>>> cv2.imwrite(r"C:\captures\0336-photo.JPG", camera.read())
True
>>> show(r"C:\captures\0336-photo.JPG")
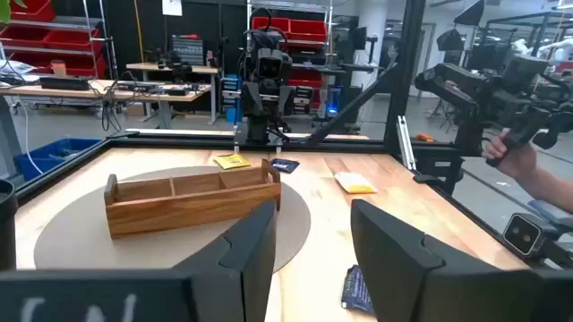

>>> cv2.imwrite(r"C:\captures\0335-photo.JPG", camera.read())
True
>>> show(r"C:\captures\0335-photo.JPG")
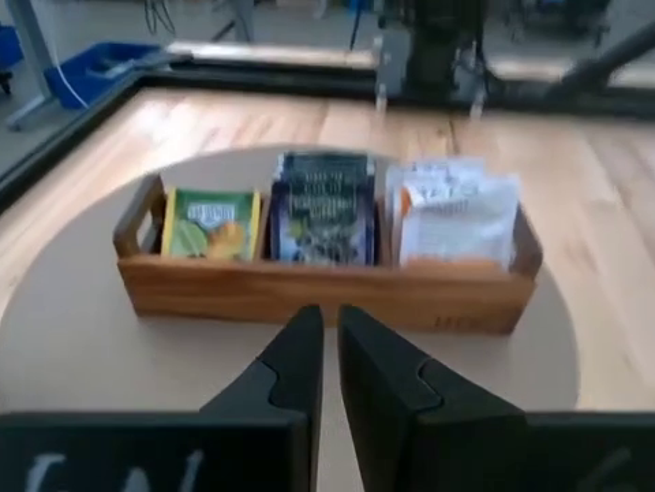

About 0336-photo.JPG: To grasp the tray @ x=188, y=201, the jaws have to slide left.
